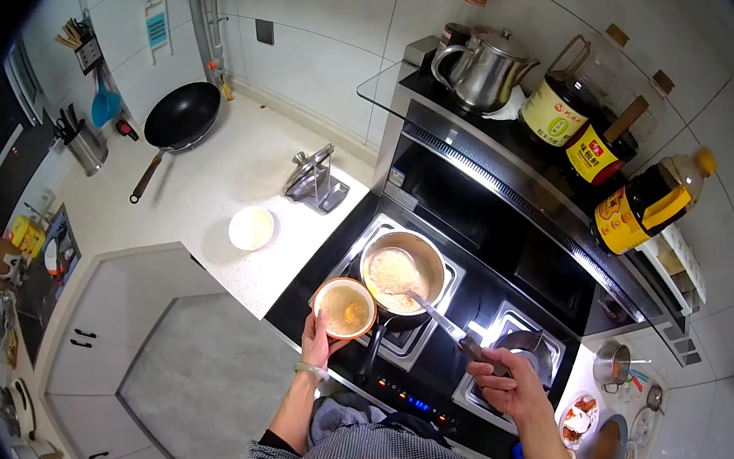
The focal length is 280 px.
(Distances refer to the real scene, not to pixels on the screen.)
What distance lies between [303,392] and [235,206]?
1.903 feet

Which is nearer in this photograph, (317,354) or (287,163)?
(317,354)

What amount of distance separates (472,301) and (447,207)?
0.996ft

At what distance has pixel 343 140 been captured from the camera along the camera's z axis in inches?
35.25

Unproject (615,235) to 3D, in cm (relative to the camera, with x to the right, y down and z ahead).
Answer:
(35.8, -0.1, 28.7)

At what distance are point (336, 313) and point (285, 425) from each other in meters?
0.25

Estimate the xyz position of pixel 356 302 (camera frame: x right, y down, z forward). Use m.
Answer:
(-0.021, 0.148, 0.557)

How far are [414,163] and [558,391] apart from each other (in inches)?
35.66

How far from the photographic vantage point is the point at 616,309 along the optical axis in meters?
0.68

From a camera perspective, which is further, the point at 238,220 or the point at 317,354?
the point at 238,220

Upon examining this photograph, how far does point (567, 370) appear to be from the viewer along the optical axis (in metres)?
0.66

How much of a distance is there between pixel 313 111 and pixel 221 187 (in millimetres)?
398

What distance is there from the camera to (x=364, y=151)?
2.859 feet

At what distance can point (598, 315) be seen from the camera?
745 millimetres

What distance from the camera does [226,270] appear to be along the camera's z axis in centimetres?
69.1

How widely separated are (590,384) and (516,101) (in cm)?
94.4

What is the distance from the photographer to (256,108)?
978mm

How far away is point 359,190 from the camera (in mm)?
844

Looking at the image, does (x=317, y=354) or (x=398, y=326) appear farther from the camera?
(x=398, y=326)

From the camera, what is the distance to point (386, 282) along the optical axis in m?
0.52

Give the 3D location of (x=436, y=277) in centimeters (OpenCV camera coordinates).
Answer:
(16.3, 11.1, 63.7)
